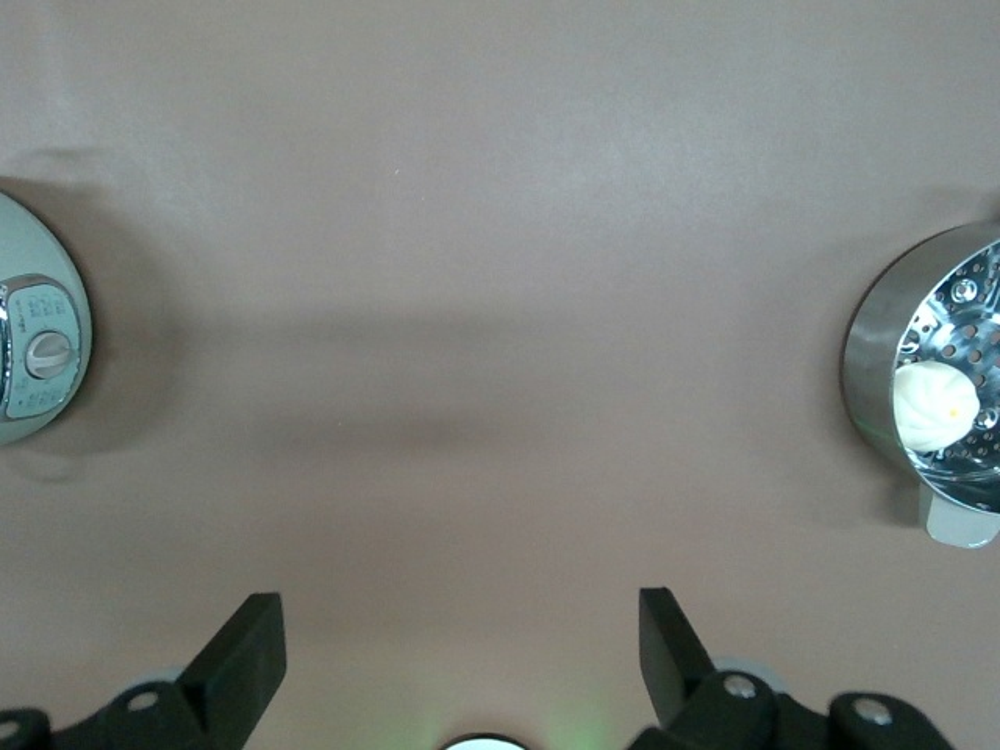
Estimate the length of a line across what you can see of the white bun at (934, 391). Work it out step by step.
Real size ≈ 7.7 cm
Edge pixels: (931, 360), (940, 449)
Size in pixels = √((940 - 931)² + (449 - 360)²) = 89 px
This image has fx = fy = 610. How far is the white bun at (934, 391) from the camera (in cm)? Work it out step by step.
Distance = focal length · real size / size in pixels = 610 · 7.7 / 89 = 52.8 cm
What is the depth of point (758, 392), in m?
0.553
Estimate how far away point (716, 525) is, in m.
0.585
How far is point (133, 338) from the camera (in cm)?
57.3
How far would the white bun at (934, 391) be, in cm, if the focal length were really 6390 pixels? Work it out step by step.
Distance = focal length · real size / size in pixels = 6390 · 7.7 / 89 = 552.8 cm
